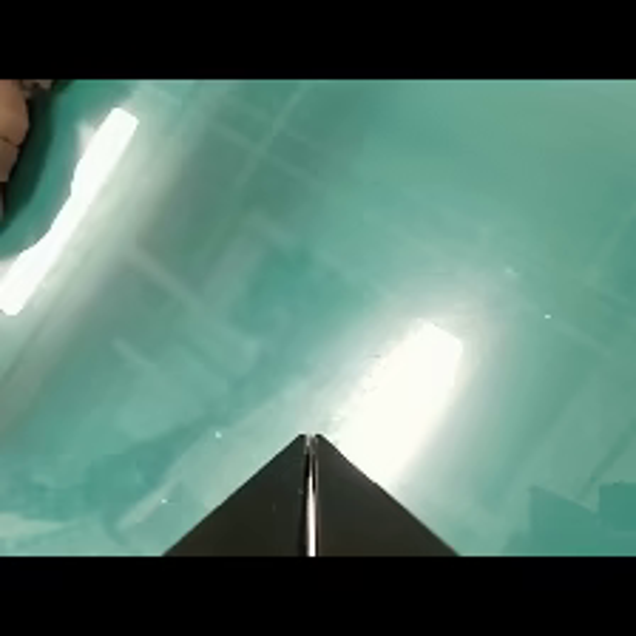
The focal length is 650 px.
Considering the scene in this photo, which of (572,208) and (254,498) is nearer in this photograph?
(254,498)

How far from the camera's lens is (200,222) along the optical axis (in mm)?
476

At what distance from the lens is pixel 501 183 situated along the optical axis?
386mm

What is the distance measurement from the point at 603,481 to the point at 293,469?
25.8 cm

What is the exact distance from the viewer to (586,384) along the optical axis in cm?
34.8

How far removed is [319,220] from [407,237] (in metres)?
0.062

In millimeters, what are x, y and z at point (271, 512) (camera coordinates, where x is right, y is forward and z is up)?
(-1, 120, -29)

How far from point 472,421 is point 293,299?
0.139 m

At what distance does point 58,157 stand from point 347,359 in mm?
320

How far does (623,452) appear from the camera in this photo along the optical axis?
337mm

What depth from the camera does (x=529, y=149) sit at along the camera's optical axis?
1.256 ft

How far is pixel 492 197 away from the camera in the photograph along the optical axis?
1.271ft

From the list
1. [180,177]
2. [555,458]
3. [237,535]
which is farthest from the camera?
[180,177]

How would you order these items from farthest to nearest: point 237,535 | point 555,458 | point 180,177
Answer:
1. point 180,177
2. point 555,458
3. point 237,535

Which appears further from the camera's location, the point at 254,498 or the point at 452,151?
the point at 452,151

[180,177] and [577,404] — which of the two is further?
[180,177]

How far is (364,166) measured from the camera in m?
0.428

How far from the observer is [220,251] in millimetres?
464

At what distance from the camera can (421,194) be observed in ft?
1.334

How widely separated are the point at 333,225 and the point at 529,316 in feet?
0.450

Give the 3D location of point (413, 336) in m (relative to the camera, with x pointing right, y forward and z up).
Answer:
(0.083, 0.393, 0.010)

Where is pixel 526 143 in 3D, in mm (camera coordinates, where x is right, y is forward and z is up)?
(148, 385, 124)

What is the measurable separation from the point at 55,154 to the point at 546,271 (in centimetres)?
40.7
